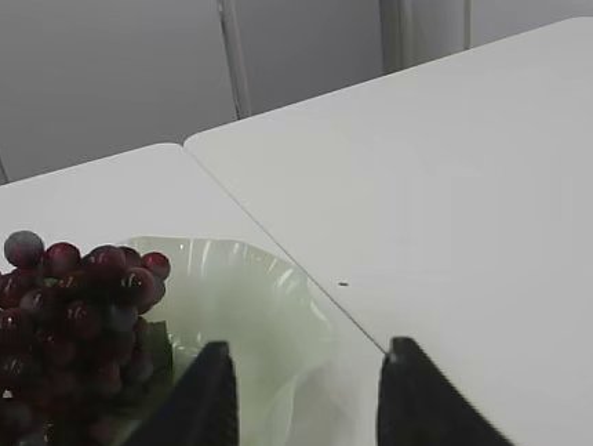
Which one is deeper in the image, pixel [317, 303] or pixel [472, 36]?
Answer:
Pixel [472, 36].
